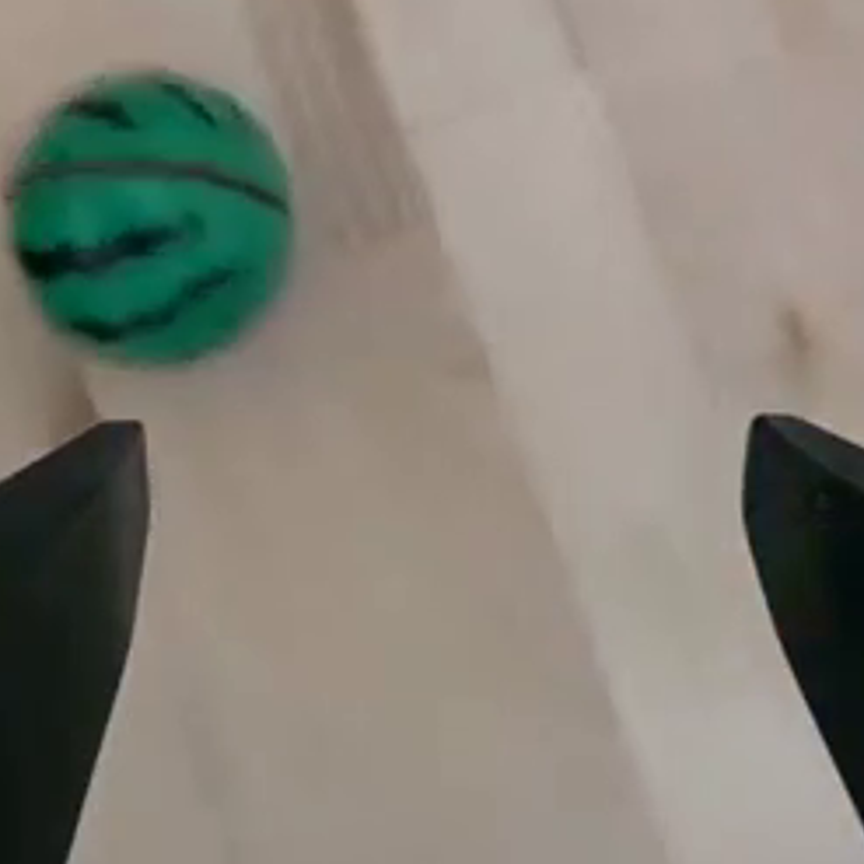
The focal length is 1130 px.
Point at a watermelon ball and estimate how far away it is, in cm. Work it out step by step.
Pixel: (155, 176)
Opposite edges: (152, 75), (152, 362)
Size in pixels = 362 − 75 = 287 px
Real size ≈ 5.8 cm
Distance from the camera = focal length × real size / size in pixels = 1130 × 5.8 / 287 = 22.8 cm
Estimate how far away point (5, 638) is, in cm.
7.2
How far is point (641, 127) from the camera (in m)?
0.274
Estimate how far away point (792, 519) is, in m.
0.095
